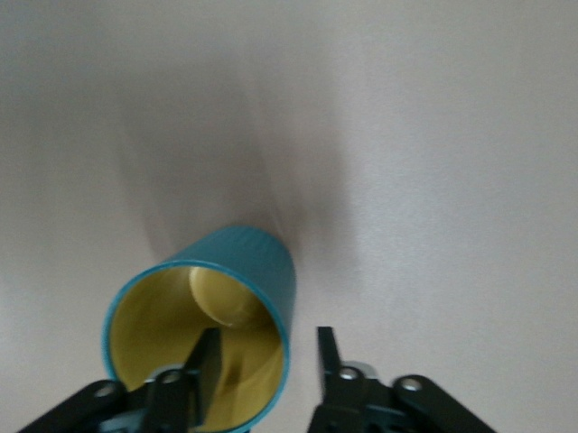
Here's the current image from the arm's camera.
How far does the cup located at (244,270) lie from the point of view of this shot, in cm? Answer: 14.6 cm
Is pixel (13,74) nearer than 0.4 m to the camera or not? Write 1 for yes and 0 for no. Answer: 1
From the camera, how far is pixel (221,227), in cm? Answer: 23.2 cm
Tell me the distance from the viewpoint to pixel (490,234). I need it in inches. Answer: 8.6 in
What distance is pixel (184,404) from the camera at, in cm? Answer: 9.7 cm
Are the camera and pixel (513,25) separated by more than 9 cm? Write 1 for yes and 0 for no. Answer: 1
